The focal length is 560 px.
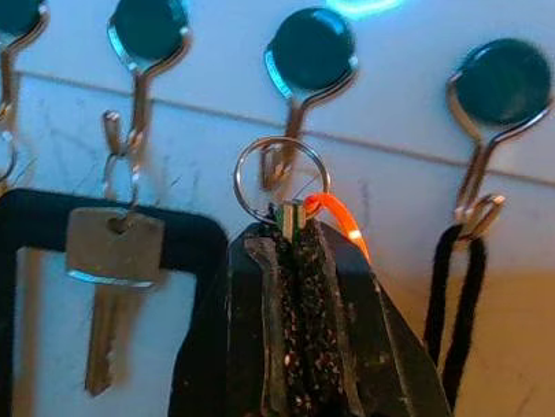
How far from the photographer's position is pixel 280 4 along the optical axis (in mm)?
123

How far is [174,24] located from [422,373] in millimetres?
92

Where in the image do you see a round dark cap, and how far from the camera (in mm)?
[311,50], 123 mm

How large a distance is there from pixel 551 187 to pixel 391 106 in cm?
3.7

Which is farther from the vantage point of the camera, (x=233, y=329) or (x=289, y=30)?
(x=289, y=30)

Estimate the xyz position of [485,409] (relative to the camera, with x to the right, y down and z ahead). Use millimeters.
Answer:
(47, 45, 135)

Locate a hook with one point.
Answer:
(296,107)

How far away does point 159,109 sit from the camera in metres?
0.134

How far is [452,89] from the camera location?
0.120 metres

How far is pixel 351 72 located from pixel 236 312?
68 millimetres

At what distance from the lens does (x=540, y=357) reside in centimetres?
13.1

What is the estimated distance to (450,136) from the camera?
124 millimetres

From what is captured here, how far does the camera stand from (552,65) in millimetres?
117

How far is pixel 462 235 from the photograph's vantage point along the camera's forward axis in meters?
0.127

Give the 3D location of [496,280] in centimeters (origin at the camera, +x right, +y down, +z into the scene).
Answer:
(4.8, 1.5, 12.9)

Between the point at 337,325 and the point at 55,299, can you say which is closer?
the point at 337,325

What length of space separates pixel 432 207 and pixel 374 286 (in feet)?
0.170

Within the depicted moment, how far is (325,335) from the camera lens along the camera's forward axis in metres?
0.076
